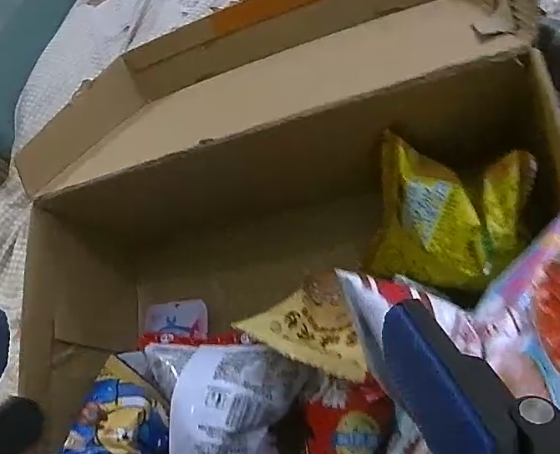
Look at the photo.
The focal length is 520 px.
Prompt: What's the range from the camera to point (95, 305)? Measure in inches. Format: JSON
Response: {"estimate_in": 12.3}

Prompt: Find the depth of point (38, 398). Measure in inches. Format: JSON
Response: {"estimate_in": 9.9}

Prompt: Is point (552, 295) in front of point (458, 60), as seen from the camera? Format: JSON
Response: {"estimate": true}

